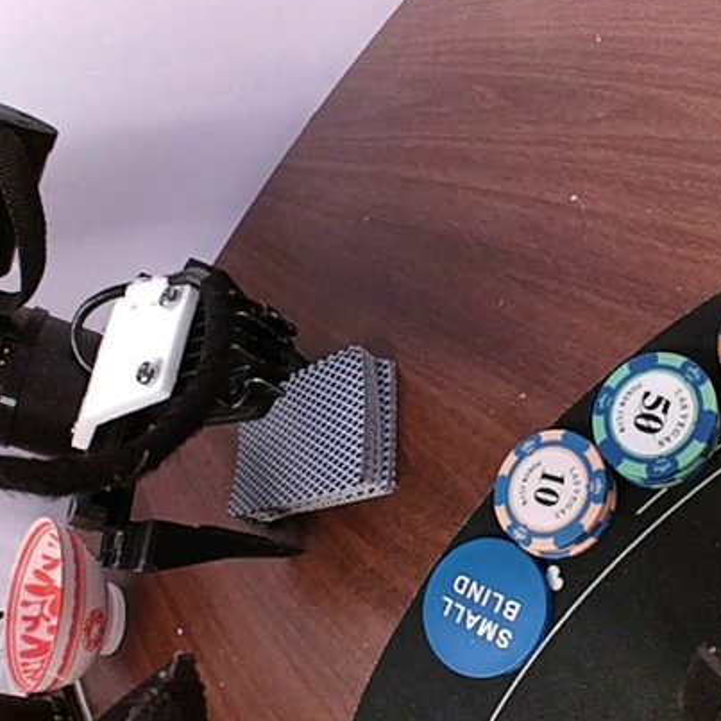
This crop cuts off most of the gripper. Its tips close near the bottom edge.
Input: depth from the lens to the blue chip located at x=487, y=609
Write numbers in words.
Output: Eight inches
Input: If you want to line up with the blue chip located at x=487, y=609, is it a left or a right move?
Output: Right
